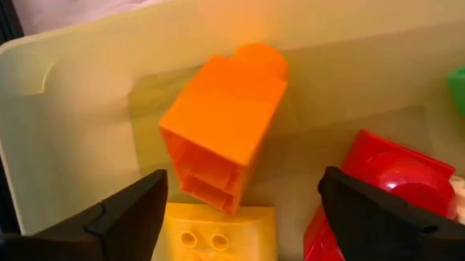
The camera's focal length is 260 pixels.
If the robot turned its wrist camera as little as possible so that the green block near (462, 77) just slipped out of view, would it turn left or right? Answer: left
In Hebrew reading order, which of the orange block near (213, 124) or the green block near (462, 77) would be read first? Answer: the green block
